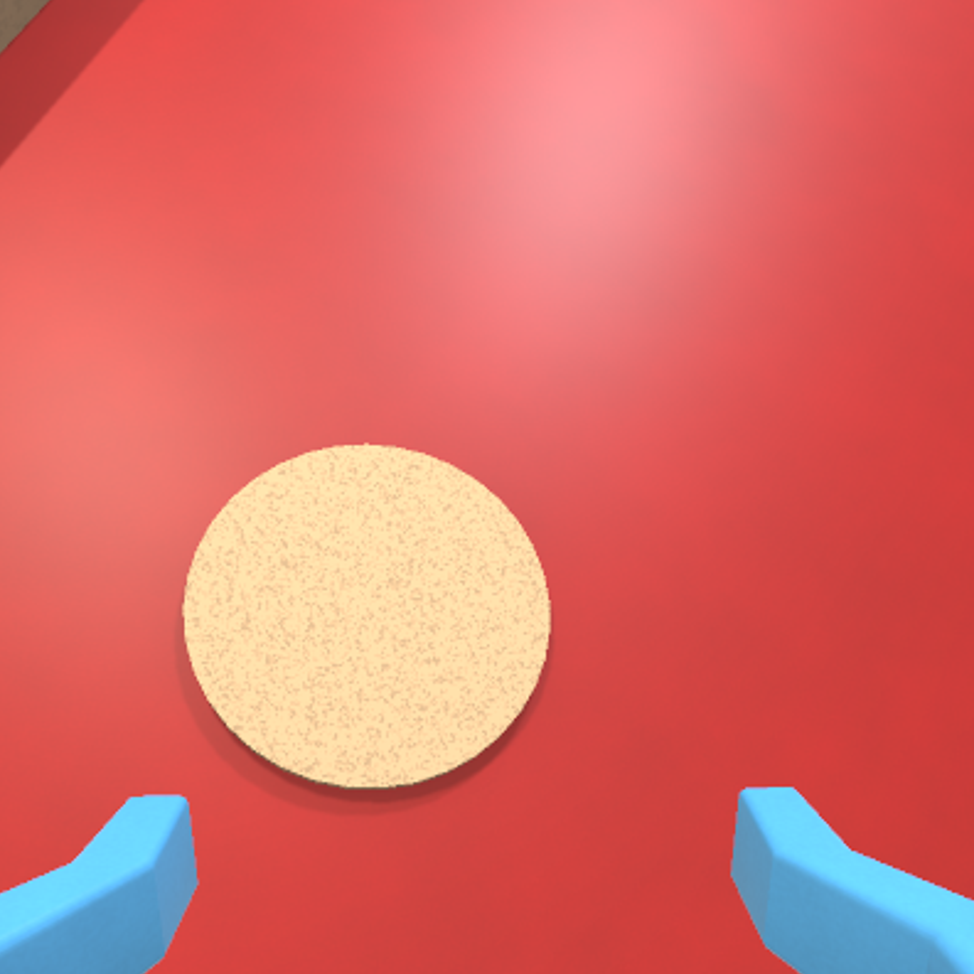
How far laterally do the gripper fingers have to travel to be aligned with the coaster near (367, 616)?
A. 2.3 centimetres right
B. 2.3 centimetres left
B
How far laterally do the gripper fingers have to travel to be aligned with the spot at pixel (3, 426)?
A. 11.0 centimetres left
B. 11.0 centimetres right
A
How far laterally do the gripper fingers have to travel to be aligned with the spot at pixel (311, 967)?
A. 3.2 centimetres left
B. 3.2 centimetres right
A
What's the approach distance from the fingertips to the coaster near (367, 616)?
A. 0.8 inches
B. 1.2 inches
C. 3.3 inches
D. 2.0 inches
C
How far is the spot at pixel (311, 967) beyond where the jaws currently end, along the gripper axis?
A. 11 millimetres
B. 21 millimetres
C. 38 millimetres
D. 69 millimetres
C
